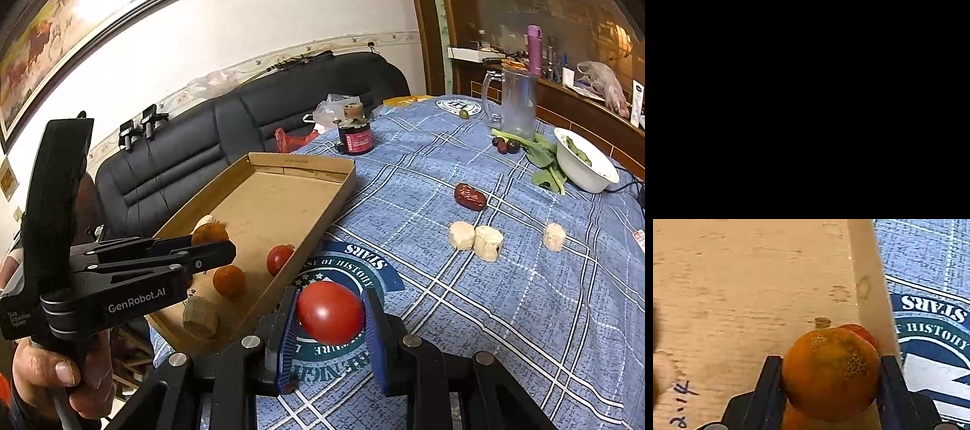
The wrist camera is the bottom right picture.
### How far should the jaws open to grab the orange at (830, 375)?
3.0 centimeters wide.

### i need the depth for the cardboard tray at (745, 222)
Depth: 27.2 centimeters.

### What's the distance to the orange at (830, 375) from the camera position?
Estimated at 10.1 centimeters.

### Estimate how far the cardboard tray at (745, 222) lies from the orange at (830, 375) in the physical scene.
It comes to 19.8 centimeters.

